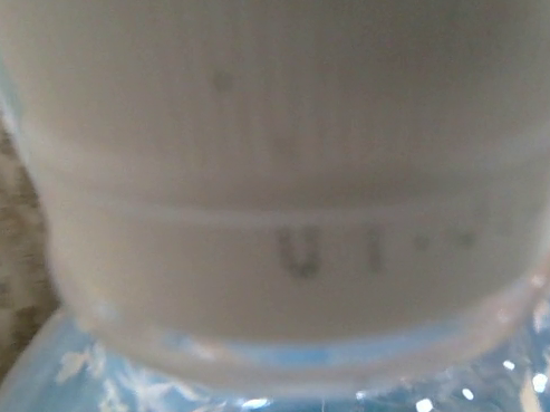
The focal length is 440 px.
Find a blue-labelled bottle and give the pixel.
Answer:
(317, 275)

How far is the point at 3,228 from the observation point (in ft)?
1.89

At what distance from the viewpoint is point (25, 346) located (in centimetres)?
61.1

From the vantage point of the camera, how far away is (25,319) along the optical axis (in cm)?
61.3

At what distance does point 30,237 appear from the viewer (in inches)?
24.86
